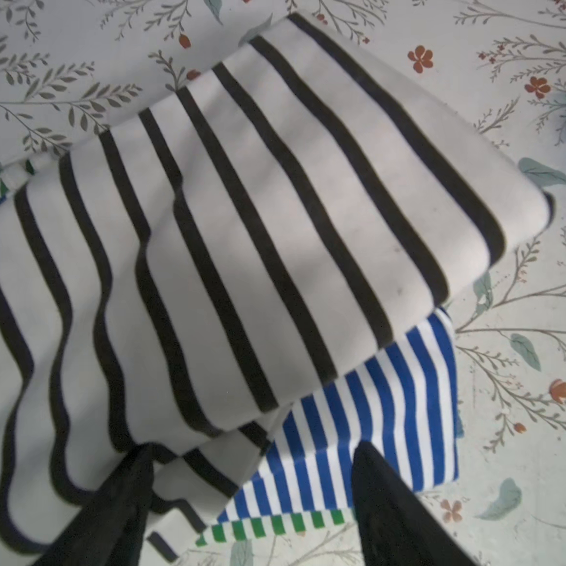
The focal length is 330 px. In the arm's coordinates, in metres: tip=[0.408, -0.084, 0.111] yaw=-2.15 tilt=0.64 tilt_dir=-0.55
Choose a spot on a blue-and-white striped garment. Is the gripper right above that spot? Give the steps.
Blue-and-white striped garment: pixel (391, 404)
Where the gripper would land: (250, 449)
Offset right in the picture ≈ 0.052 m
Offset up in the picture ≈ 0.009 m
Picture right, in the arm's axes = (cos(yaw), sin(yaw)) = (cos(-2.15), sin(-2.15)) = (-0.547, -0.837)
Picture up, in the arm's axes = (-sin(yaw), cos(yaw)) = (0.837, -0.547)
Move = offset right × picture right + offset up × picture up = 0.052 × (-0.547, -0.837) + 0.009 × (0.837, -0.547) = (-0.021, -0.048) m
Goal = tip + move = (0.408, -0.084) + (-0.021, -0.048) = (0.387, -0.132) m
Length of the move = √((-0.021)² + (-0.048)²) = 0.052 m
Lined up (within 0.02 m)? 0.052 ≥ 0.02, so no
